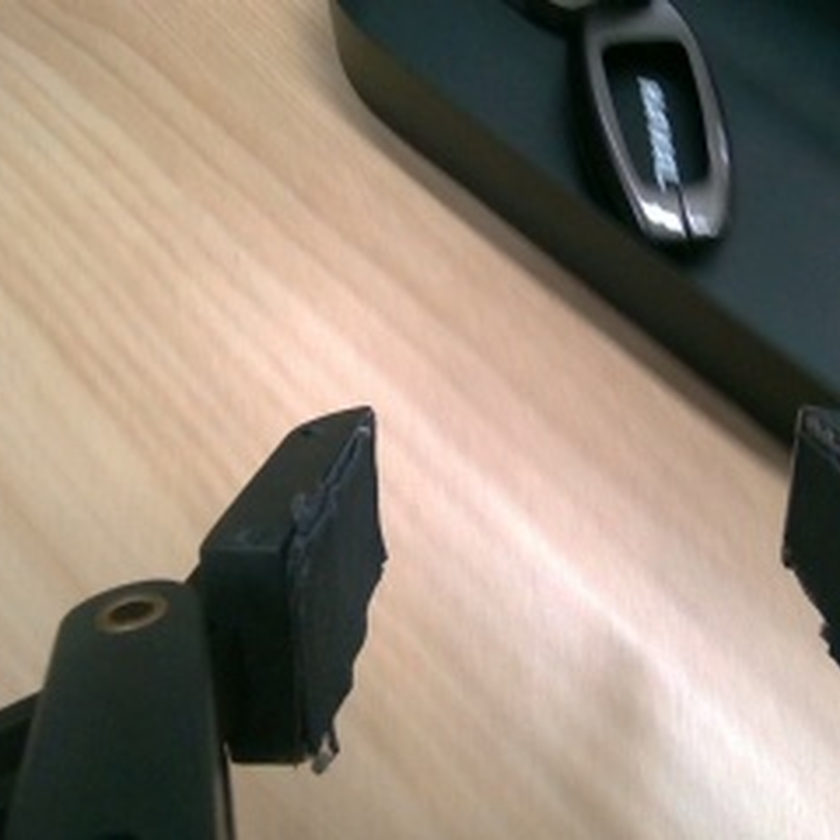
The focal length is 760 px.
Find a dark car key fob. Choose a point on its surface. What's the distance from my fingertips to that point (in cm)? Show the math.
Where the fingertips would meet: pixel (580, 463), depth ≈ 11.2 cm
Dark car key fob: pixel (652, 131), depth ≈ 20.9 cm
Ahead = object depth - fingertip depth = 20.9 - 11.2 = 9.7 cm
Right of the fingertips ≈ 2.8 cm
Down from the fingertips ≈ -8.6 cm
Straight-line distance = sqrt(ahead^2 + right^2 + down^2) = sqrt(9.7^2 + 2.8^2 + (-8.6)^2) = 13.3 cm
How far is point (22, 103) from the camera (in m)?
0.225
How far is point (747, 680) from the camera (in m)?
0.159
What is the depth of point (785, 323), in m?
0.199
